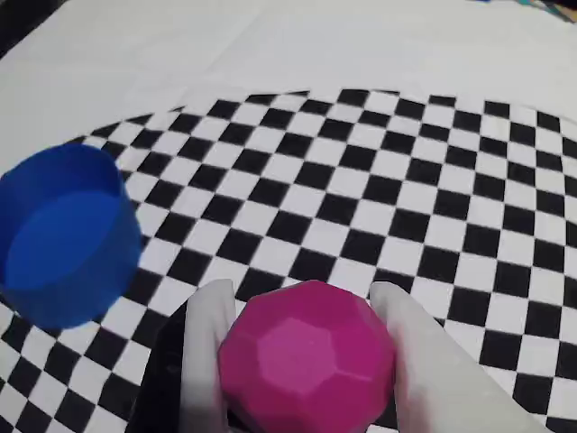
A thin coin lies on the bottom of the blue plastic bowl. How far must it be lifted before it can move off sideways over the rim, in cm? 3.9
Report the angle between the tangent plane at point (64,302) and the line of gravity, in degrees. 0
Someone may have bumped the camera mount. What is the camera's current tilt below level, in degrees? 50
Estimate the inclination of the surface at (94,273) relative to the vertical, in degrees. 2
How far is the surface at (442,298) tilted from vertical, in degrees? 90
